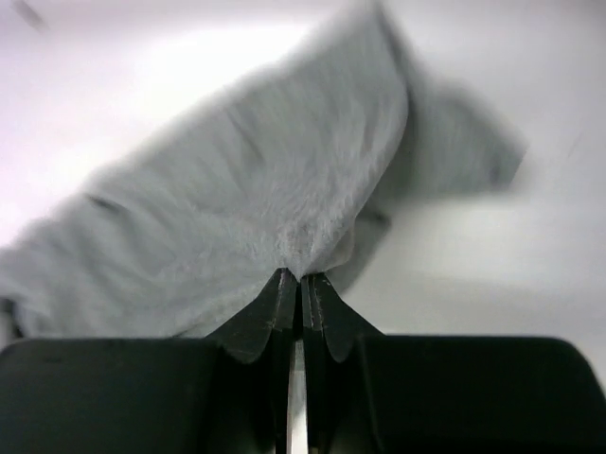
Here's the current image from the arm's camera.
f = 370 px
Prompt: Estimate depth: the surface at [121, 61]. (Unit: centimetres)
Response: Roughly 24.6 cm

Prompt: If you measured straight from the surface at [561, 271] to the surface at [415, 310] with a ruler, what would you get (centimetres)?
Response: Roughly 7.9 cm

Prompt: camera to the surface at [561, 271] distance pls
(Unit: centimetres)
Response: Roughly 19.5 cm

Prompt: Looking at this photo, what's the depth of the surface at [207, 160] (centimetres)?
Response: Roughly 23.7 cm

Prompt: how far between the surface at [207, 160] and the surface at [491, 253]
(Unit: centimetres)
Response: Roughly 17.7 cm

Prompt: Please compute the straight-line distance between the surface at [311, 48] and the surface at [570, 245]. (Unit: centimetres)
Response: Roughly 17.3 cm

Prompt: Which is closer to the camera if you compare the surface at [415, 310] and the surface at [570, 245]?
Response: The surface at [570, 245]

